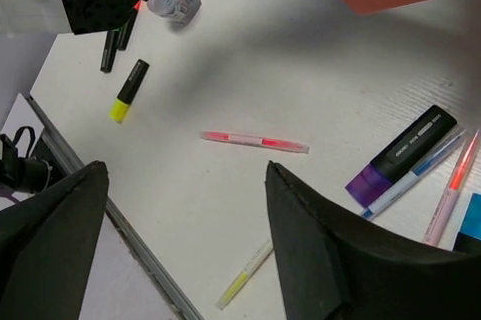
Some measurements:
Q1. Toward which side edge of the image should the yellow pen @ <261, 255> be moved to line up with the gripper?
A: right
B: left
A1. B

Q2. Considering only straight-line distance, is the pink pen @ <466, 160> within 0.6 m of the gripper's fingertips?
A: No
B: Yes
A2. B

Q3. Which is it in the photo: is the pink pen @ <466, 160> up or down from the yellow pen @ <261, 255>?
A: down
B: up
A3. B

